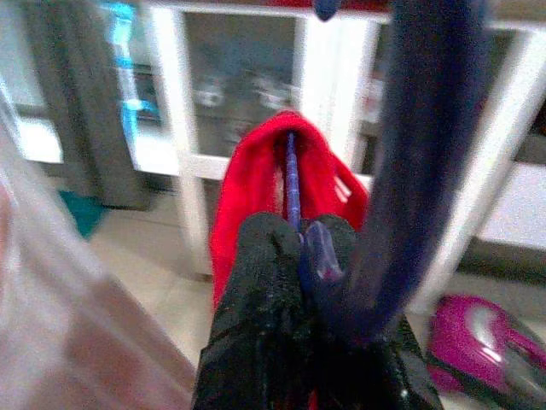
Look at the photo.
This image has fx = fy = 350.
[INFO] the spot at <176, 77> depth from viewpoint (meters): 0.699
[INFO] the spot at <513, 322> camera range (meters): 0.823
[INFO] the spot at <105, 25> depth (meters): 1.049
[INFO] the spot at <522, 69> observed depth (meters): 0.568
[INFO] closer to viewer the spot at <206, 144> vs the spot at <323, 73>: spot at <323, 73>
